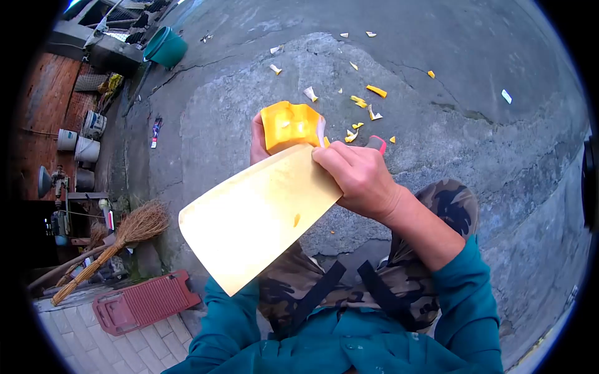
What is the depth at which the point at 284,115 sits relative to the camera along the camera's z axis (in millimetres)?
239

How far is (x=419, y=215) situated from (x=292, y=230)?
0.526 ft

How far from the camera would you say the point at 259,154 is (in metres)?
0.26

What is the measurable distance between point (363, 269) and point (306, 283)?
123 mm

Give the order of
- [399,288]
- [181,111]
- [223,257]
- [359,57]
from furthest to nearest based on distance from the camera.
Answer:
[181,111]
[359,57]
[399,288]
[223,257]

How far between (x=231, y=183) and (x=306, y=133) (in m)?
0.12

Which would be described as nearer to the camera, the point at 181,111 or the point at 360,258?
the point at 360,258

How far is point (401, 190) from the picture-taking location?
22.1cm

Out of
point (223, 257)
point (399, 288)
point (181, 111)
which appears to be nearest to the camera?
point (223, 257)

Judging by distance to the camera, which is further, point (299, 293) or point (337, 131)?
point (337, 131)

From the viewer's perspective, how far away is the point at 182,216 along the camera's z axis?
13.5cm

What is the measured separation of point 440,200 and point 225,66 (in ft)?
3.30

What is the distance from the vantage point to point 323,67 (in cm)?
61.6

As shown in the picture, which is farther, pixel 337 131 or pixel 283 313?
pixel 337 131

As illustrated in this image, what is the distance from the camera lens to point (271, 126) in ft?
0.78

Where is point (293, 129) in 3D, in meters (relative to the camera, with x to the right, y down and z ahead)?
(-0.014, -0.069, 0.234)

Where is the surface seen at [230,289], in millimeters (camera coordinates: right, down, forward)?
(-53, 75, 116)

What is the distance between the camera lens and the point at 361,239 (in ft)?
1.88

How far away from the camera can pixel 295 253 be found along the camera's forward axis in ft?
1.19

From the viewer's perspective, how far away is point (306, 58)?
63.5 centimetres

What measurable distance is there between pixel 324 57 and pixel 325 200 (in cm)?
66.1

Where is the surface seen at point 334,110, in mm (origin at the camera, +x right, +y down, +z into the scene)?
(101, -250, 605)

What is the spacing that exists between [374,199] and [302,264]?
0.22m
